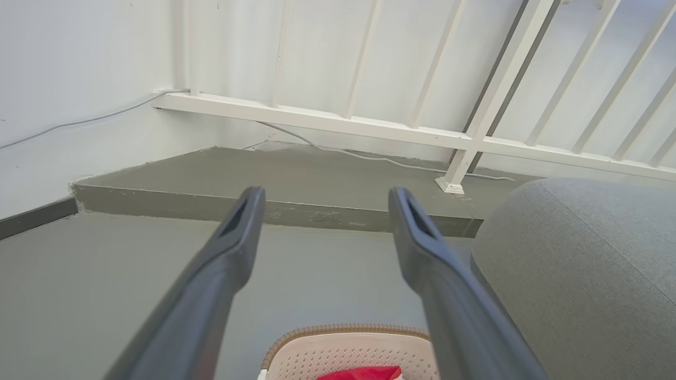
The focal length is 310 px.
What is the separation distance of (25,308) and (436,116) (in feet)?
3.704

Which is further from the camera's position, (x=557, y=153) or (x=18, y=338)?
(x=557, y=153)

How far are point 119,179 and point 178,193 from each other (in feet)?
0.446

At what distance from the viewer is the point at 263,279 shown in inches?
24.65

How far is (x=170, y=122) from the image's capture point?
71.8 centimetres

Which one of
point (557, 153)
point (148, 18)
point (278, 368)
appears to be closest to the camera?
point (278, 368)

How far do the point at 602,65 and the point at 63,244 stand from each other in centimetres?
138.4

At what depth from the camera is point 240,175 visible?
0.777 m

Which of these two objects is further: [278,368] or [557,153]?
[557,153]

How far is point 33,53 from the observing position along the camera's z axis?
0.443 m

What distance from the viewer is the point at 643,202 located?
53.6cm

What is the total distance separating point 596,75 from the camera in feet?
2.897

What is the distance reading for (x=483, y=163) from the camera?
115.2 cm

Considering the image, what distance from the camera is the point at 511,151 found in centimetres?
92.3

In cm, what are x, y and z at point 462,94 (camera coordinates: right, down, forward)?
(40.7, -31.5, 104.0)

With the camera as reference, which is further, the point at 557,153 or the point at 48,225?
the point at 557,153

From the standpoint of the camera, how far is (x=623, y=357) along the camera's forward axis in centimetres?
40.3

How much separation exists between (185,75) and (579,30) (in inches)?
40.68

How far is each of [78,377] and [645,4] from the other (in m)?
1.432

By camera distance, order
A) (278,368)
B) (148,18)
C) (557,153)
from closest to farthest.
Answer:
(278,368), (148,18), (557,153)

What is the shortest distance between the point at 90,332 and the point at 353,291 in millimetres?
470

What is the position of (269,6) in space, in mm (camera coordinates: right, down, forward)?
(-171, -462, 752)

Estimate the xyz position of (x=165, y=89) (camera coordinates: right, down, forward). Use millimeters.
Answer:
(-390, -228, 665)
